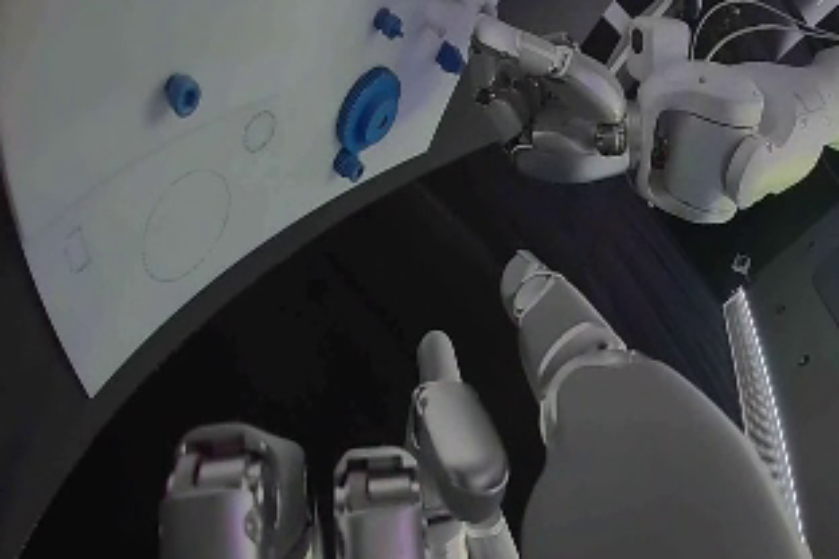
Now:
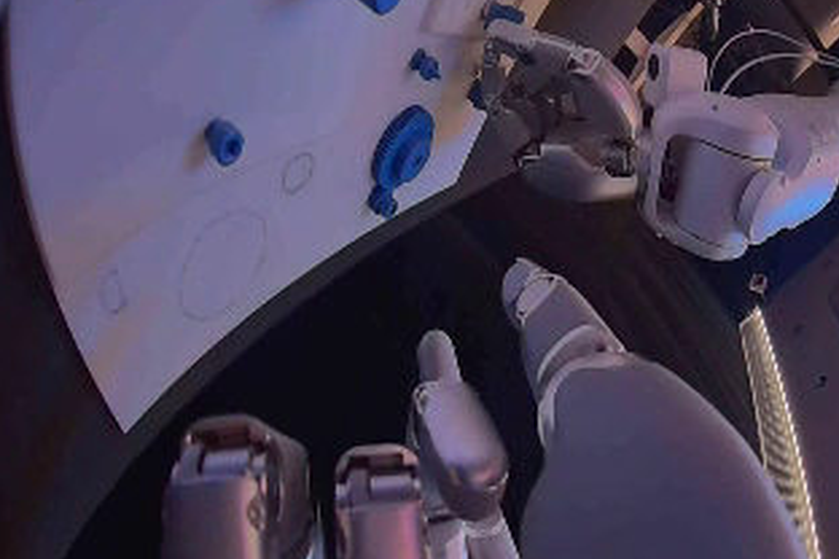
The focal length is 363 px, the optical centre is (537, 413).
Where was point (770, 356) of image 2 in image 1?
[754, 338]
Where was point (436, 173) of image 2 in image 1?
[406, 138]
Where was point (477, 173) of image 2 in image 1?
[450, 142]
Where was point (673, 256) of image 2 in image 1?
[656, 235]
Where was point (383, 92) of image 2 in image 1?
[345, 50]
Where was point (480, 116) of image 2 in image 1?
[449, 80]
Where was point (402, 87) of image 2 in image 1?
[365, 46]
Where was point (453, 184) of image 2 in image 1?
[424, 151]
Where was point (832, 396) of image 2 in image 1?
[814, 375]
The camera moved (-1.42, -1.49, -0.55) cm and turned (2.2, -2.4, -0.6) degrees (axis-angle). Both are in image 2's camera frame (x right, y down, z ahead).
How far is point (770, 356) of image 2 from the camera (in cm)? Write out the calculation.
Match in image 1: (754, 338)
Lens distortion: too large to triangulate
Depth ≈ 212.2 cm
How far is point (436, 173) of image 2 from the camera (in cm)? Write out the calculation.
Match in image 1: (406, 138)
Lens distortion: too large to triangulate
Depth ≈ 34.3 cm
